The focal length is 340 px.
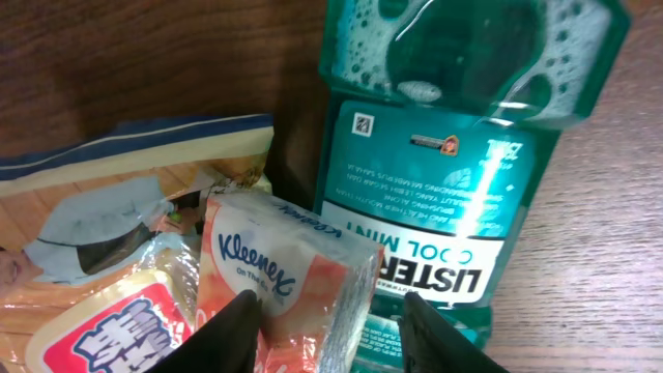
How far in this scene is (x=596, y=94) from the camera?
8.7cm

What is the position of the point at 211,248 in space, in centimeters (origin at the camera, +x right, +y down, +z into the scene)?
(-3.5, 1.9, 10.1)

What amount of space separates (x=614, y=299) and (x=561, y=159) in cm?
6.6

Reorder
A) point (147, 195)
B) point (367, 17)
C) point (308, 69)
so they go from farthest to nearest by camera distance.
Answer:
point (308, 69) → point (147, 195) → point (367, 17)

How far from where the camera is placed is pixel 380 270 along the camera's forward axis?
4.24 inches

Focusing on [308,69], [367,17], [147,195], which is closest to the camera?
[367,17]

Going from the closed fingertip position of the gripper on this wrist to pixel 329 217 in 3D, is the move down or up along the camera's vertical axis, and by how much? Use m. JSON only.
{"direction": "up", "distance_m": 0.025}

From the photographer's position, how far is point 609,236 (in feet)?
0.420

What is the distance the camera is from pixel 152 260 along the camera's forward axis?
0.412 feet

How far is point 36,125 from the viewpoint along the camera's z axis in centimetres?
15.8

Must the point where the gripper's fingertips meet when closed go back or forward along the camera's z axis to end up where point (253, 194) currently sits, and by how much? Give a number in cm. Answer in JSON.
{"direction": "forward", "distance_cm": 2.0}

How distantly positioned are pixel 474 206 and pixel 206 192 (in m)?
0.086

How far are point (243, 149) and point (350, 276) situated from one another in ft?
0.188

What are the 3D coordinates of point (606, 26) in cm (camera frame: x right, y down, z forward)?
(6.6, -3.8, 7.9)

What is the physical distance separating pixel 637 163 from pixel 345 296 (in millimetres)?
116

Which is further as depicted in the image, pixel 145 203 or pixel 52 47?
pixel 52 47

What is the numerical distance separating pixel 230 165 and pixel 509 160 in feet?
0.280

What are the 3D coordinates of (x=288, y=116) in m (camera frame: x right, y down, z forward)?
(-0.016, -0.027, 0.134)

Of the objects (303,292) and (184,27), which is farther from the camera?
(184,27)

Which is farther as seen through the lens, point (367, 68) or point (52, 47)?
point (52, 47)

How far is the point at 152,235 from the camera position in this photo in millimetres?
120

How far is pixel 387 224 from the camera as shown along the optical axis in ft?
0.334

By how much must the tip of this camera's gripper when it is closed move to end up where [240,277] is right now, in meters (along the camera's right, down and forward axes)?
(-0.025, -0.009, 0.000)

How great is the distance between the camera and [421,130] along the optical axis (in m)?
0.091

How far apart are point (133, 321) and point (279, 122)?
0.315 ft

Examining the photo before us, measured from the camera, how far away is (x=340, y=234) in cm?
9.7

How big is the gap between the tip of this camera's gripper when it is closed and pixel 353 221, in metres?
0.027
